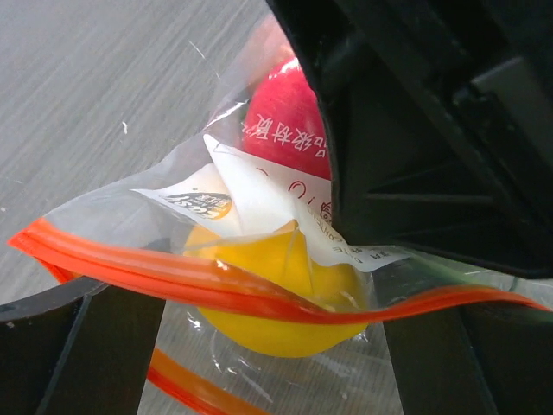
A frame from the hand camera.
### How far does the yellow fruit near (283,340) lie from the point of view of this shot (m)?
About 0.122 metres

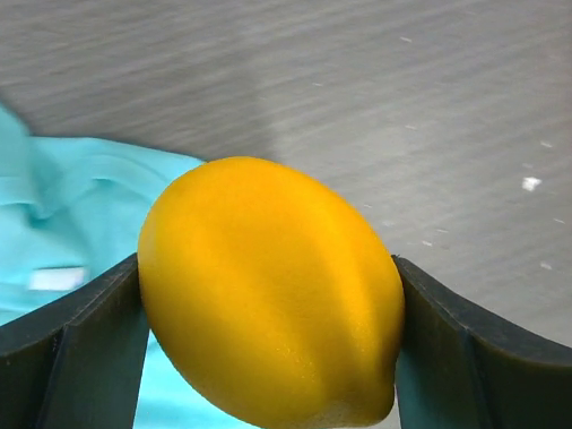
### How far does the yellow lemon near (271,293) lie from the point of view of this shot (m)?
About 0.100 metres

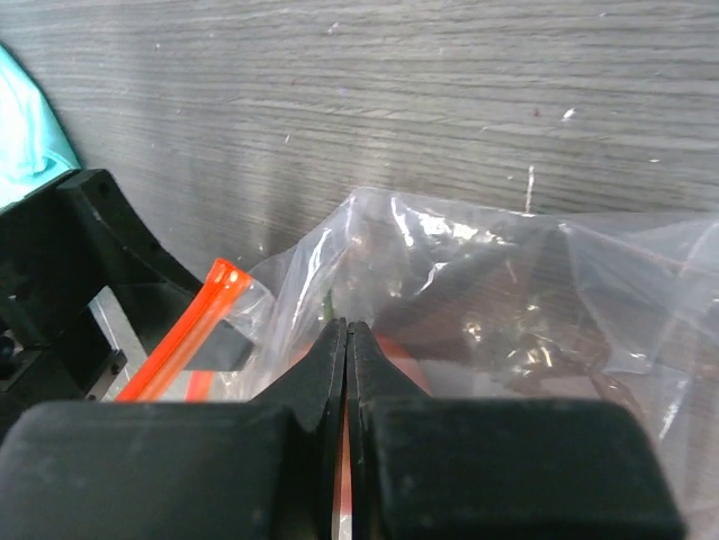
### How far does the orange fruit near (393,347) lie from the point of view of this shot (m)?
About 0.183 metres

